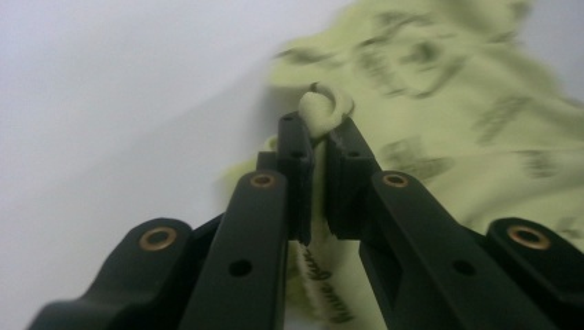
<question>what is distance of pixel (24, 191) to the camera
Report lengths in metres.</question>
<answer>0.129m</answer>
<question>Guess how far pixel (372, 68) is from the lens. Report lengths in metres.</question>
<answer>0.204m</answer>
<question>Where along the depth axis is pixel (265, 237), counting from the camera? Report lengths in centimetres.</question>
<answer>6.2cm</answer>
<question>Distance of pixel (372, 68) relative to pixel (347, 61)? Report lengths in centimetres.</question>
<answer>1.9cm</answer>
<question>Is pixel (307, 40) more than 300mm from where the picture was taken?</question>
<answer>no</answer>
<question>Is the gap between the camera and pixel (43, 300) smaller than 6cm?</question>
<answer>no</answer>
